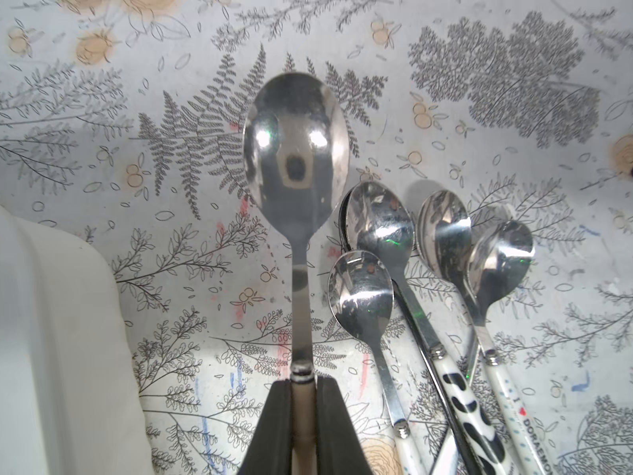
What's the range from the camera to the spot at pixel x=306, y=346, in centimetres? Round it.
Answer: 9 cm
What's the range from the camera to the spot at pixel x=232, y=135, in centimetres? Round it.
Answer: 16 cm
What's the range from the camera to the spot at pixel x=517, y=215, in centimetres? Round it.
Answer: 18 cm
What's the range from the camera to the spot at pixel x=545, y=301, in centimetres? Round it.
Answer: 17 cm
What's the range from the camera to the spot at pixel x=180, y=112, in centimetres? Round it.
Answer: 16 cm
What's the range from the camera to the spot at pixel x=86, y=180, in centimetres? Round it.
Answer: 15 cm
